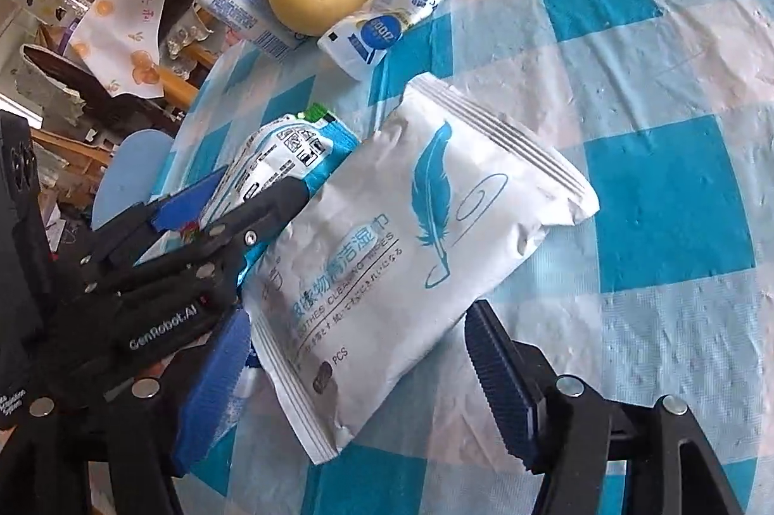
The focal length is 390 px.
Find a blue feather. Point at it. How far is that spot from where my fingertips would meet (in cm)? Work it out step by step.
Where the fingertips would meet: pixel (359, 316), depth ≈ 12.9 cm
Blue feather: pixel (431, 192), depth ≈ 12.2 cm
Forward = object depth − fingertip depth = 12.2 − 12.9 = -0.7 cm
Right of the fingertips ≈ 2.3 cm
Down from the fingertips ≈ -4.2 cm
Total distance = √(forward² + right² + down²) = √((-0.7)² + 2.3² + (-4.2)²) = 4.8 cm
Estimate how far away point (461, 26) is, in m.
0.193
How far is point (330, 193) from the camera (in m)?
0.153
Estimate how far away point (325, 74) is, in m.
0.263
